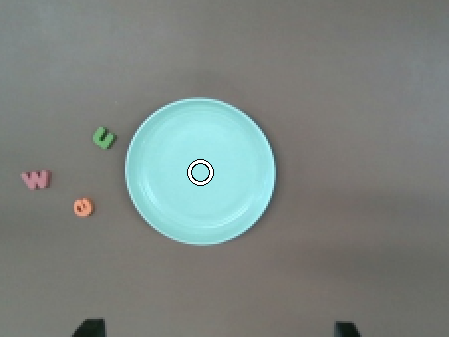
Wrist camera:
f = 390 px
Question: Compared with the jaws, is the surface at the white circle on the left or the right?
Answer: left

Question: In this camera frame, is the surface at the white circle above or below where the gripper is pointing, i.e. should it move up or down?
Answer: up

